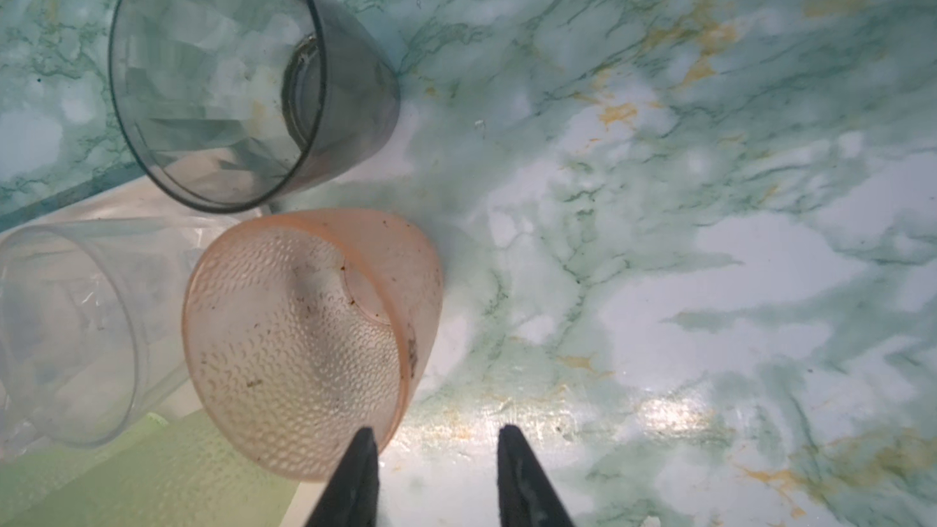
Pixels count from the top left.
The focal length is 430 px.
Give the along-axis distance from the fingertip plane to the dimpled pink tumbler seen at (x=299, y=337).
6.6 centimetres.
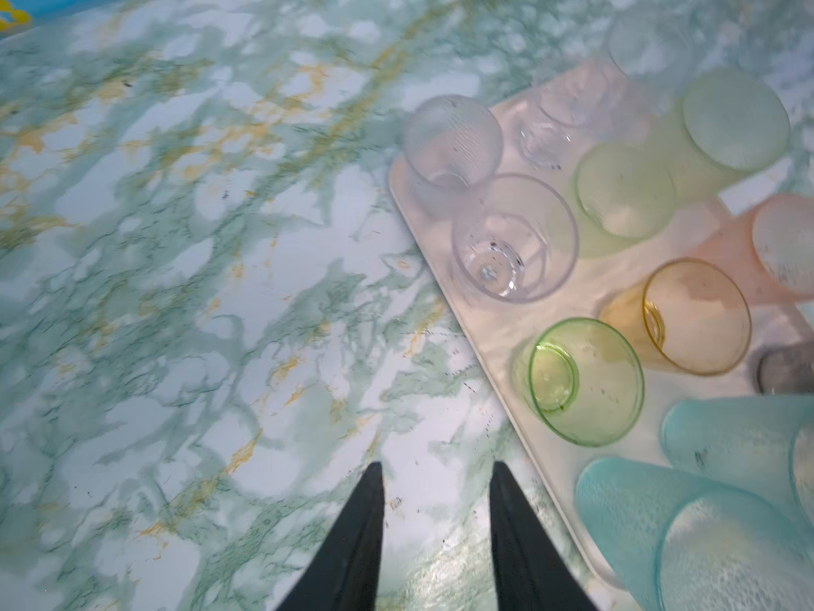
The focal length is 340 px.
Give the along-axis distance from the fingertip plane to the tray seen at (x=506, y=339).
18.2 centimetres.
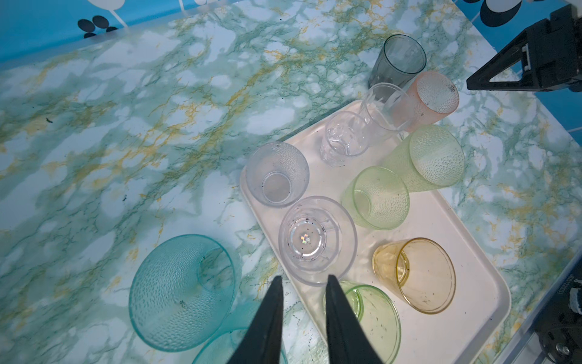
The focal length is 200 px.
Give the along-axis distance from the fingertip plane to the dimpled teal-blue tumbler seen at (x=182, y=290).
8.7 centimetres.
